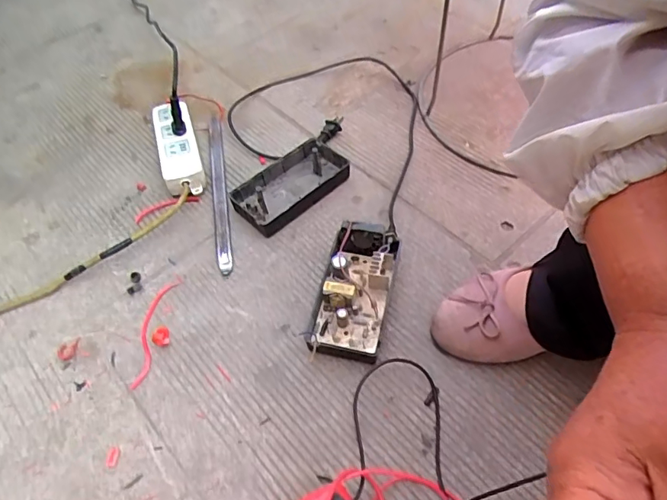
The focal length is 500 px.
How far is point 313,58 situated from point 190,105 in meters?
0.21

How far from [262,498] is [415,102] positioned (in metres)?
0.58

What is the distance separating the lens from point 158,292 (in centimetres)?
59.8

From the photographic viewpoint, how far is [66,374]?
0.55 m

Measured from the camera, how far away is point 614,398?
20.4 cm

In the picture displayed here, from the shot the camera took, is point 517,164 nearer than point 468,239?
Yes

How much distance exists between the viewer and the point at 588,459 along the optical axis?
19.8 cm

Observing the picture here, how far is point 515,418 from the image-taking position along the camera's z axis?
49.5 cm

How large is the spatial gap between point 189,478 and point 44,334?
9.86 inches

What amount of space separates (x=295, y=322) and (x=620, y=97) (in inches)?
15.73

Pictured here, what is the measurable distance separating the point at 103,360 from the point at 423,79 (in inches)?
23.51

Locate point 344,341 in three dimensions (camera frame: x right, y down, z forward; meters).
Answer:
(0.012, 0.097, 0.533)

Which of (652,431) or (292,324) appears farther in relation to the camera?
(292,324)

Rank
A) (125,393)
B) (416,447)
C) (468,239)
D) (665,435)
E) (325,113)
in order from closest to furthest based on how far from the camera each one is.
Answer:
(665,435) → (416,447) → (125,393) → (468,239) → (325,113)

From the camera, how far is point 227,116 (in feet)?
2.48

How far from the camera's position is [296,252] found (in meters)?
0.62

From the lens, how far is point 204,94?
80.0 centimetres

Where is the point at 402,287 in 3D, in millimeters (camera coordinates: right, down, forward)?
(79, 44, 579)

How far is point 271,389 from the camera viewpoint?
0.52 metres

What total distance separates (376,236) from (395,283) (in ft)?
0.20

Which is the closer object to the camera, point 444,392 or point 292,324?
point 444,392

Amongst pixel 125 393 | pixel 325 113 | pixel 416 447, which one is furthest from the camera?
pixel 325 113

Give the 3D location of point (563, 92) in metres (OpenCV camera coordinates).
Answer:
(0.120, -0.082, 0.261)
